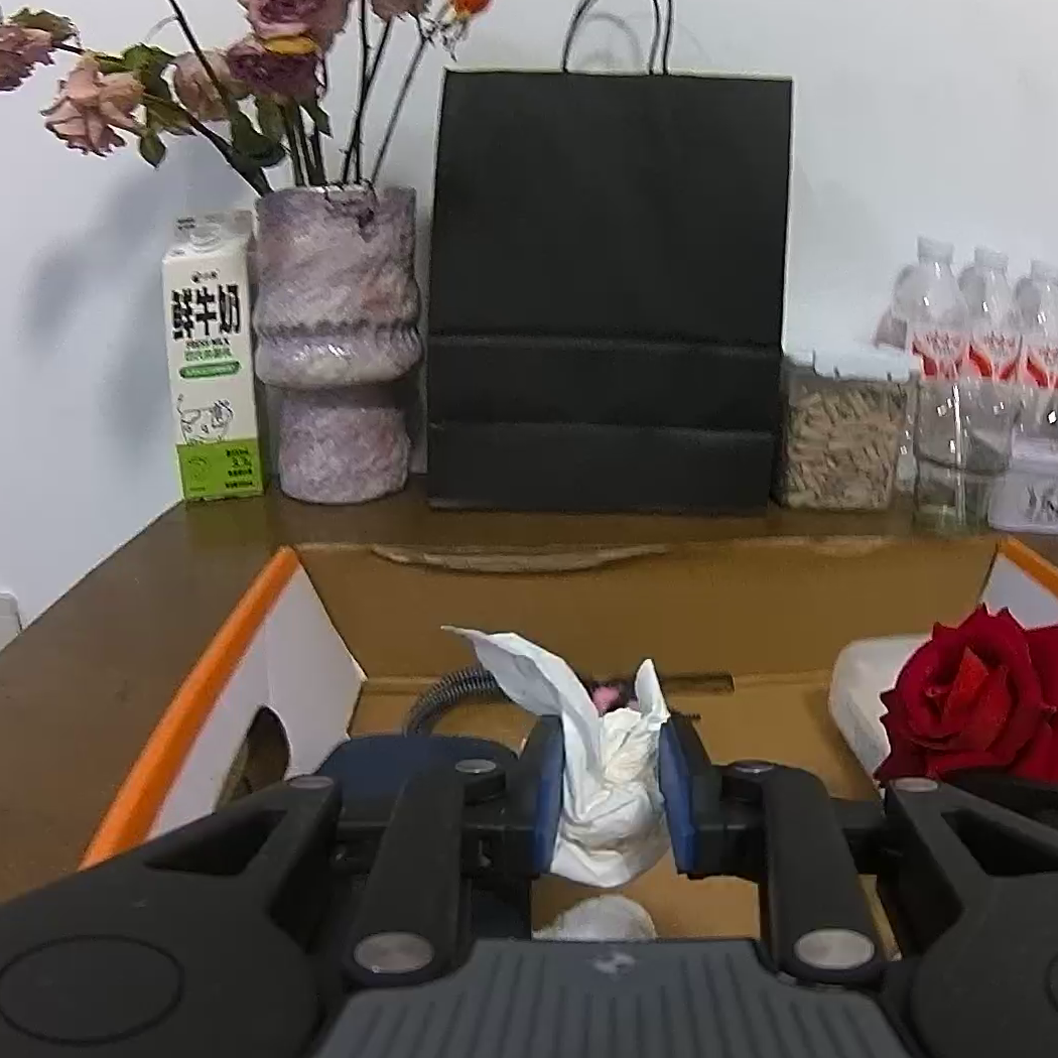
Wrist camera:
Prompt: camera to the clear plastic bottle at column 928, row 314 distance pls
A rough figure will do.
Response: 592 mm

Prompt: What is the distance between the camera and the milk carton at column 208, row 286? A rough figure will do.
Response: 501 mm

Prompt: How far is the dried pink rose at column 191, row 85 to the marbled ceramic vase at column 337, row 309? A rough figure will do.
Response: 234 mm

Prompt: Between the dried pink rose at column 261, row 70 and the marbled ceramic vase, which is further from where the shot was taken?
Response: The marbled ceramic vase

